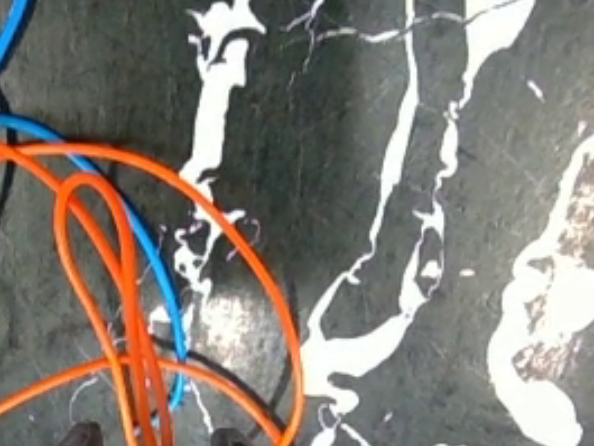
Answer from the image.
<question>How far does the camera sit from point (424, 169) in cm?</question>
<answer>Approximately 17.4 centimetres.</answer>
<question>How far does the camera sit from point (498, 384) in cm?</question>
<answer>Approximately 19.1 centimetres.</answer>
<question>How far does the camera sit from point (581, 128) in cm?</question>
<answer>Approximately 17.4 centimetres.</answer>
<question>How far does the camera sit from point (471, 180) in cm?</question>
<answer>Approximately 17.5 centimetres.</answer>
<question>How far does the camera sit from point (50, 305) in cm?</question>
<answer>Approximately 17.6 centimetres.</answer>
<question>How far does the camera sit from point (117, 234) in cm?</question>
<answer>Approximately 17.2 centimetres.</answer>
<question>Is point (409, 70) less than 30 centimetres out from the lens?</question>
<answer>Yes.</answer>
